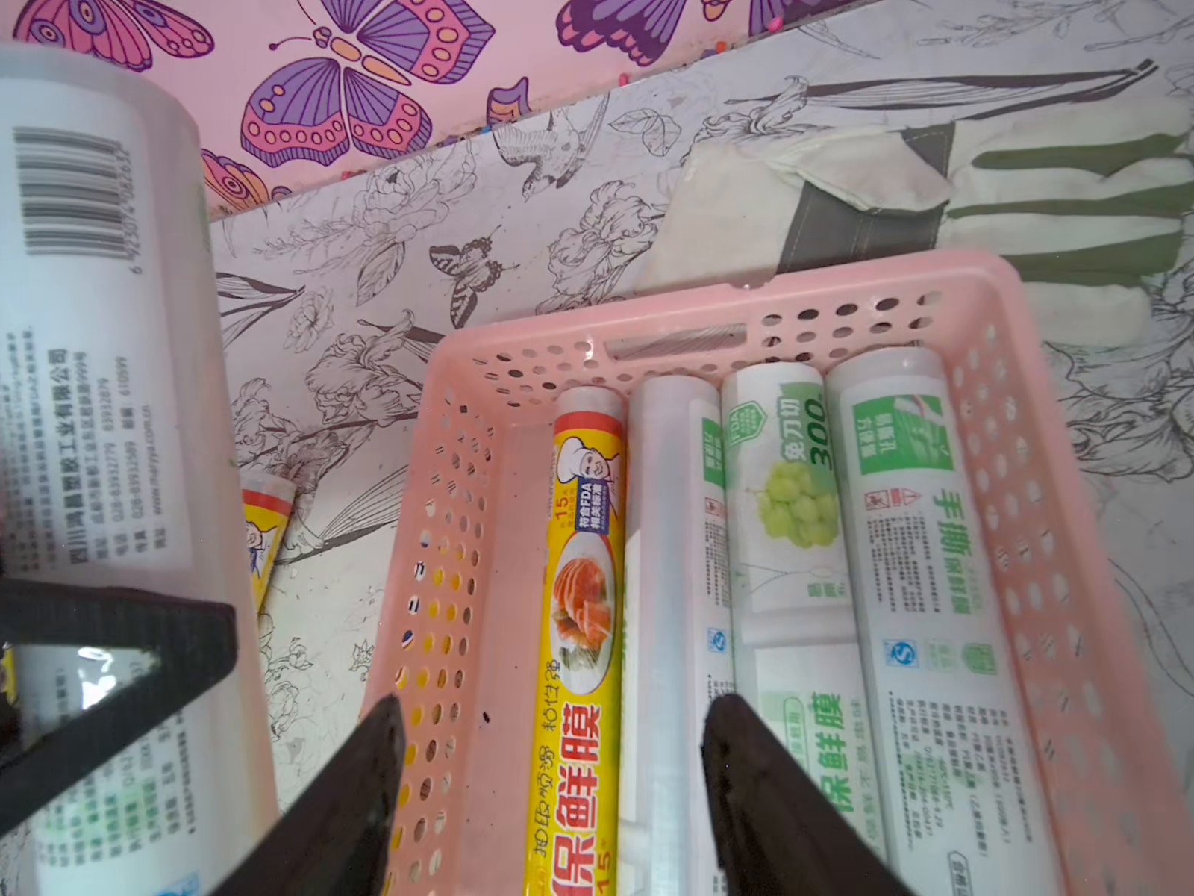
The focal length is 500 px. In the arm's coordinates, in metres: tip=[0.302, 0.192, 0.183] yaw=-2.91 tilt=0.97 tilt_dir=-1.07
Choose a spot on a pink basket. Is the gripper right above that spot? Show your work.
Pink basket: at (457, 636)
Spot straight below the gripper: (672, 717)
Gap right in the picture ≈ -0.108 m
Gap up in the picture ≈ 0.033 m
Picture right, in the arm's axes = (cos(yaw), sin(yaw)) = (cos(-2.91), sin(-2.91)) = (-0.973, -0.230)
Picture up, in the arm's axes = (-sin(yaw), cos(yaw)) = (0.230, -0.973)
Move = gap right × picture right + gap up × picture up = -0.108 × (-0.973, -0.230) + 0.033 × (0.230, -0.973) = (0.113, -0.007) m
Goal = tip + move = (0.302, 0.192) + (0.113, -0.007) = (0.415, 0.185) m
Length of the move = √(0.113² + (-0.007)²) = 0.113 m
Lined up (within 0.02 m)? 0.113 ≥ 0.02, so no
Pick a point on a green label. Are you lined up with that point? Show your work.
Green label: at (900, 427)
Spot straight below the gripper: (672, 717)
Gap right in the picture ≈ 0.104 m
Gap up in the picture ≈ 0.101 m
Picture right, in the arm's axes = (cos(yaw), sin(yaw)) = (cos(-2.91), sin(-2.91)) = (-0.973, -0.230)
Picture up, in the arm's axes = (-sin(yaw), cos(yaw)) = (0.230, -0.973)
Move = gap right × picture right + gap up × picture up = 0.104 × (-0.973, -0.230) + 0.101 × (0.230, -0.973) = (-0.078, -0.122) m
Goal = tip + move = (0.302, 0.192) + (-0.078, -0.122) = (0.224, 0.070) m
Length of the move = √((-0.078)² + (-0.122)²) = 0.145 m
Lined up (within 0.02 m)? 0.145 ≥ 0.02, so no
